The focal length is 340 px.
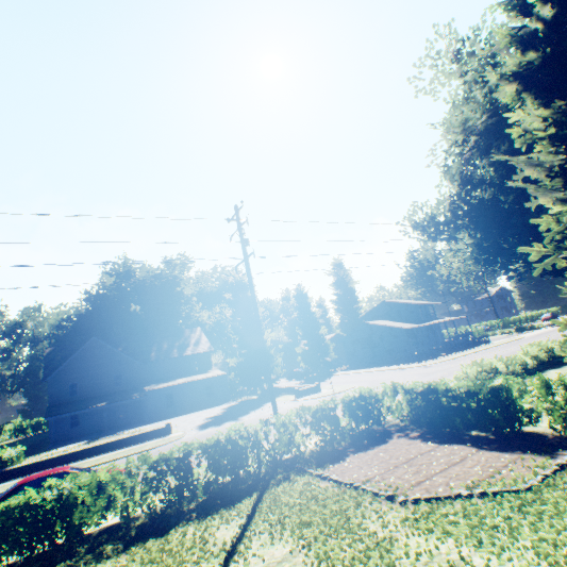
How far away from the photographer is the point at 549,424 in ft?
35.7

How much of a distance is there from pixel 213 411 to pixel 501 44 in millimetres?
36937

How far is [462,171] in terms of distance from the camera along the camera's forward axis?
73.9ft

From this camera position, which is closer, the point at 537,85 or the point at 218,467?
the point at 537,85

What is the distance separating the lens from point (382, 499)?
944cm

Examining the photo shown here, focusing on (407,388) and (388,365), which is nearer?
(407,388)

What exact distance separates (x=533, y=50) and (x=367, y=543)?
459 inches

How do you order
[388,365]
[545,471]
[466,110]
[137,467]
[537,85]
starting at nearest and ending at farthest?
[537,85], [545,471], [137,467], [466,110], [388,365]

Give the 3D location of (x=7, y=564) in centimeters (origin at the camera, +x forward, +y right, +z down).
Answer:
(887, -716, 725)

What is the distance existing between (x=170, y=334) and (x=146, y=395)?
43.9 ft

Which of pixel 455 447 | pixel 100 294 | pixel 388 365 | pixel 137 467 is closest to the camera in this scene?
pixel 137 467

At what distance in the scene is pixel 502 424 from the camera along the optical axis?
40.0 ft

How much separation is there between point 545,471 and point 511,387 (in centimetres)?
427

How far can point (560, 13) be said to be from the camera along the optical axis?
825cm

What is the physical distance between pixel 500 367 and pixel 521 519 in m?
15.8

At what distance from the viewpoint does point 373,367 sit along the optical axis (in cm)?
4893

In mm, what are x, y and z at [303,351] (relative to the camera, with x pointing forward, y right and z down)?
(59533, 3208, 11554)

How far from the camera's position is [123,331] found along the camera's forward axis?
59.7 m

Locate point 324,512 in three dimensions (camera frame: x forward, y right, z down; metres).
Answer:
(9.21, 1.02, 5.85)

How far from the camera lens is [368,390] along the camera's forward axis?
1676 cm

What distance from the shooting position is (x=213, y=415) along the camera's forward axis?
109 feet

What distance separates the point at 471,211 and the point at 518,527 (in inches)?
831
